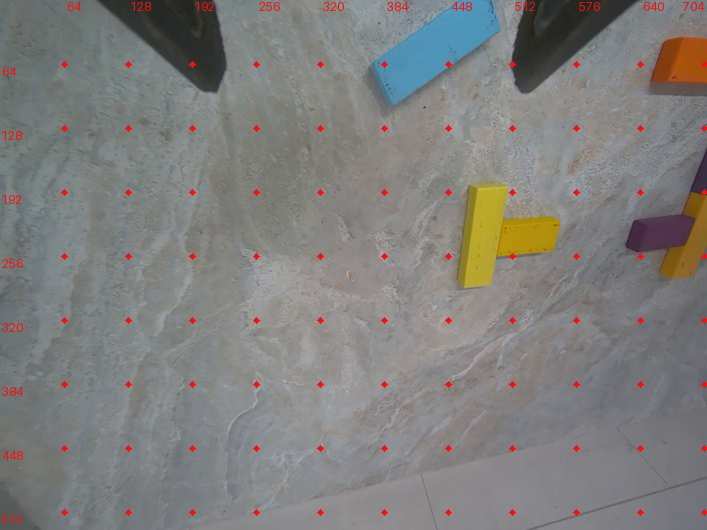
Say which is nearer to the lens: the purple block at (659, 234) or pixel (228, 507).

The purple block at (659, 234).

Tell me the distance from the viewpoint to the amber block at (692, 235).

11.6 inches.

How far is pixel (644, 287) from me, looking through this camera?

13.3 inches.

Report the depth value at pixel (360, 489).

16.6 inches.

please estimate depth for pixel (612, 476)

15.6 inches.

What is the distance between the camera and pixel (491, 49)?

8.1 inches.

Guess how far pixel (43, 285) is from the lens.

9.3 inches.

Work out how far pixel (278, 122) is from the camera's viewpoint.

8.2 inches.

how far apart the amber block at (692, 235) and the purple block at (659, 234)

1.8 inches.

